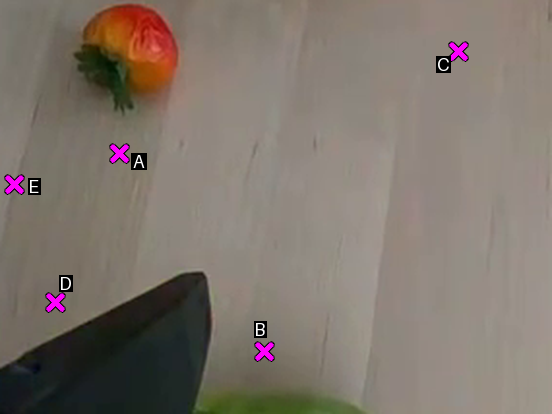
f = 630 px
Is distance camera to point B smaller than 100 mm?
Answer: No.
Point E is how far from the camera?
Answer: 251 mm.
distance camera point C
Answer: 276 mm.
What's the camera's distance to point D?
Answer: 246 mm.
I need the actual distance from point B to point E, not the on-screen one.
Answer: 112 mm.
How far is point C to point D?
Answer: 196 mm.
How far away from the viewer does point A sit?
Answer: 256 mm.
